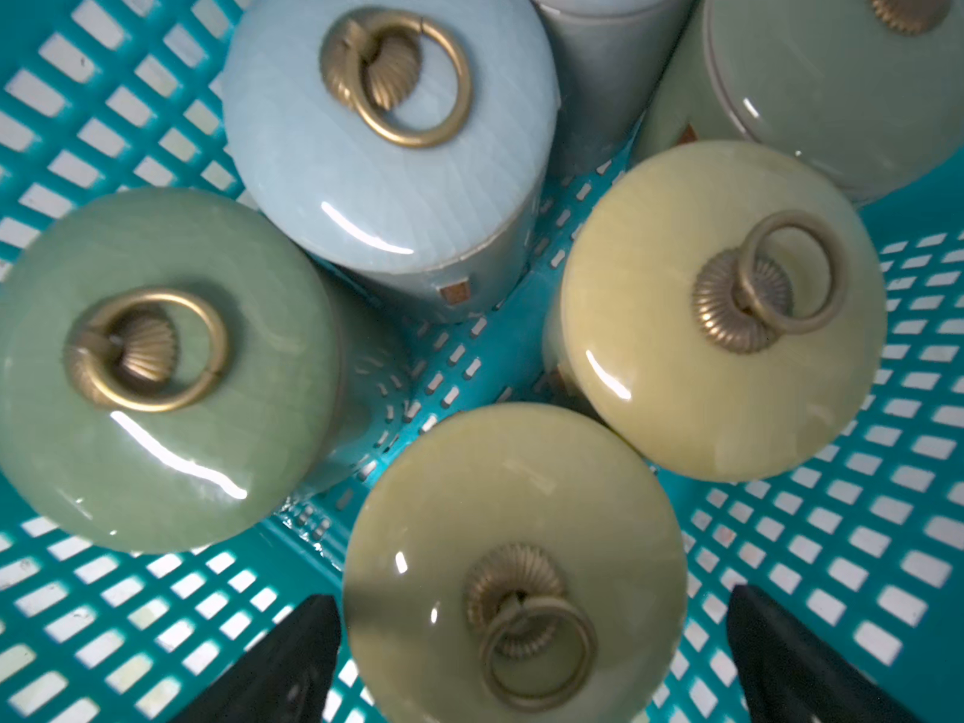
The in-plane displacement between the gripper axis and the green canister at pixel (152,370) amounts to 8 centimeters to the left and 5 centimeters up.
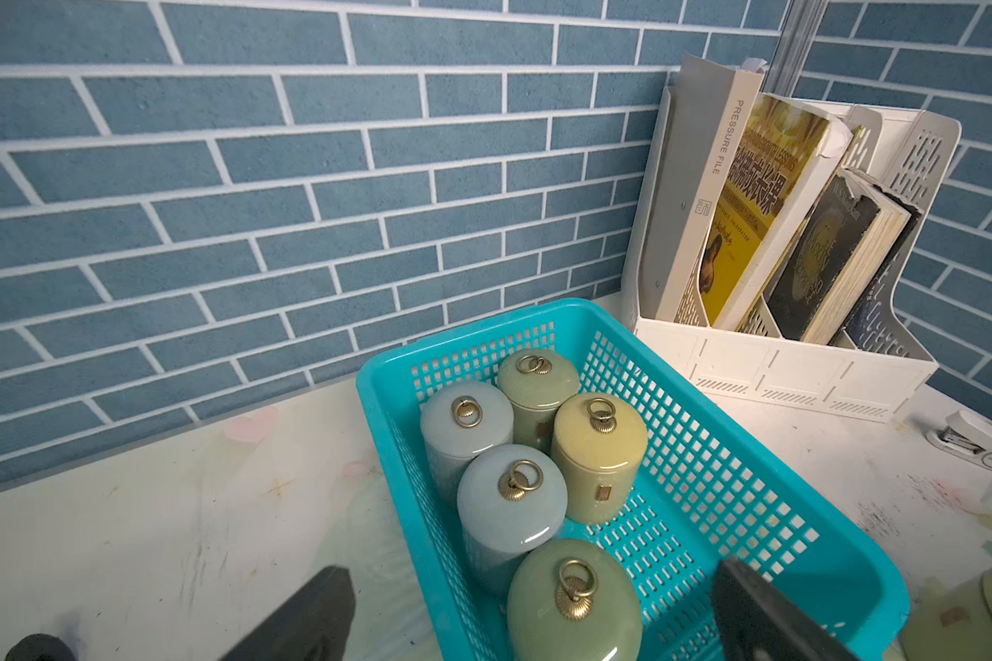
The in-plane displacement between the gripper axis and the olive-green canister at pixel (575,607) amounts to 2 centimeters to the right and 13 centimeters down.
